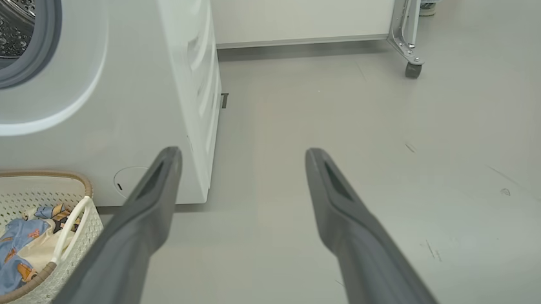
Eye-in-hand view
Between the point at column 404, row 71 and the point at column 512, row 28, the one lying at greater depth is the point at column 512, row 28.
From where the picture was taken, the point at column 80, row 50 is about 0.381 m away.
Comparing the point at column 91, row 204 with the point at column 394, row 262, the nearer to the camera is the point at column 394, row 262.
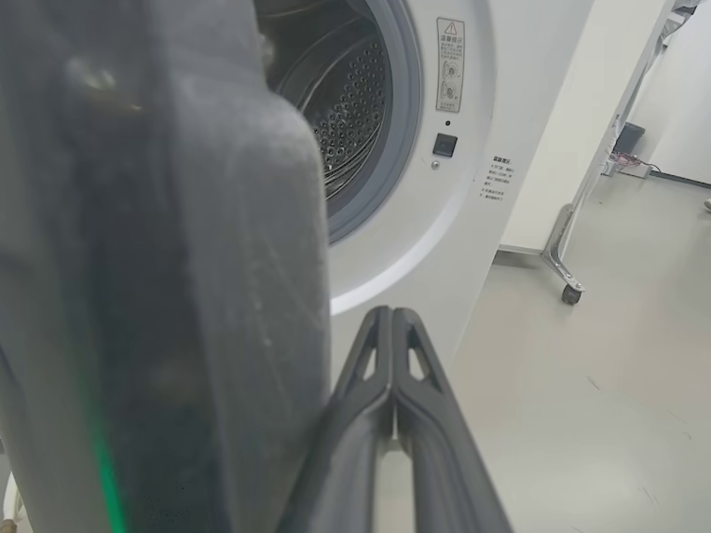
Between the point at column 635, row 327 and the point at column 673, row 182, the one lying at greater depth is the point at column 673, row 182.
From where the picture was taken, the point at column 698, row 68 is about 2.690 m away.
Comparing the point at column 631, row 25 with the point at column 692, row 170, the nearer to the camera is the point at column 631, row 25.
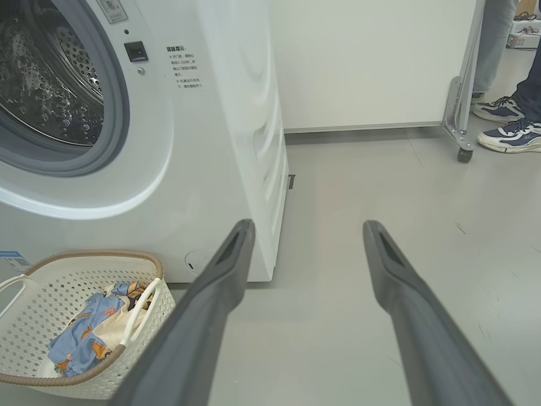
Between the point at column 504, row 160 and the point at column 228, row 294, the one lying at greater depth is the point at column 504, row 160.
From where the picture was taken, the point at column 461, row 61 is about 0.779 m away.
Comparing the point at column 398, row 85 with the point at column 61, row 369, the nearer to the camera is the point at column 61, row 369.
